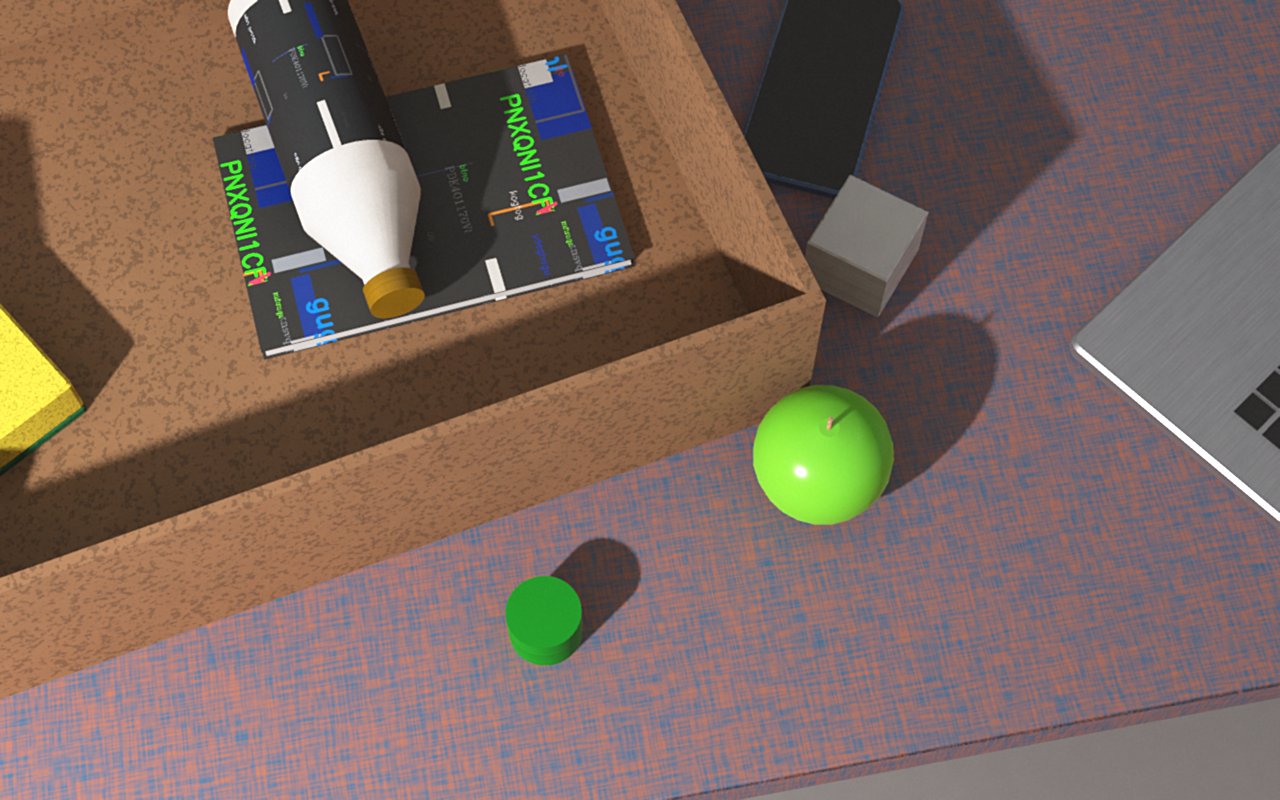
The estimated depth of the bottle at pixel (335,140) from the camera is 994mm.
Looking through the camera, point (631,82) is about 1105mm away.
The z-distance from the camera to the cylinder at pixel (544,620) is 933mm.
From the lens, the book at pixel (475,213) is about 1054mm away.
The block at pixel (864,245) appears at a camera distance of 1011mm.
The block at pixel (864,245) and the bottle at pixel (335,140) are 289mm apart.
